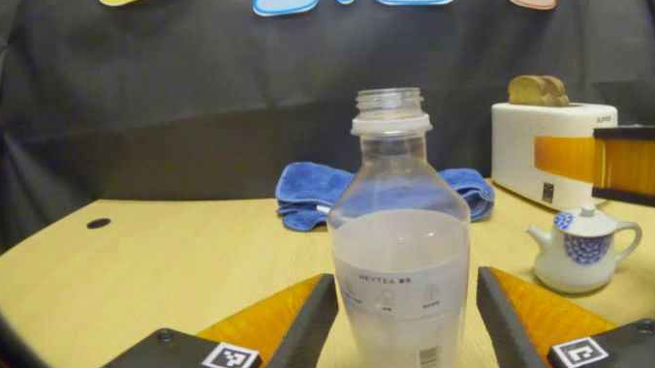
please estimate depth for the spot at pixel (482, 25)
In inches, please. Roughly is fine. 17 inches
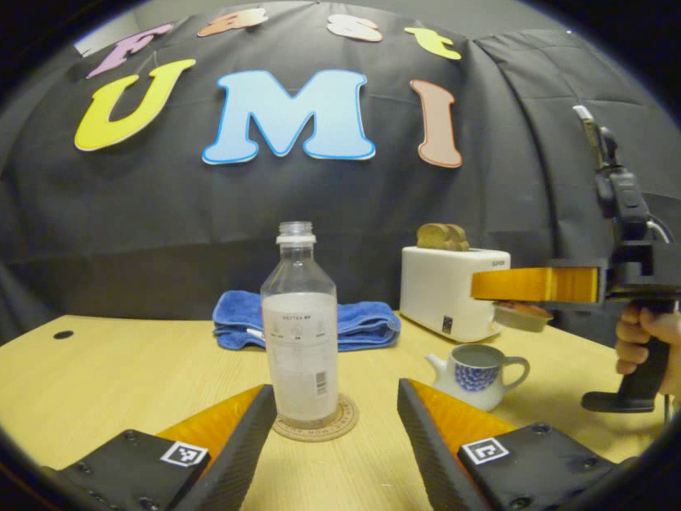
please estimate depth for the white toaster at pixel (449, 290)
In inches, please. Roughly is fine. 16 inches
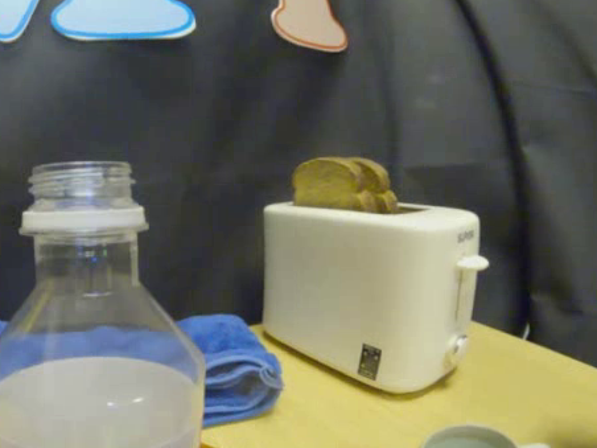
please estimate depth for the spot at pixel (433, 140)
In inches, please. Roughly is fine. 26 inches
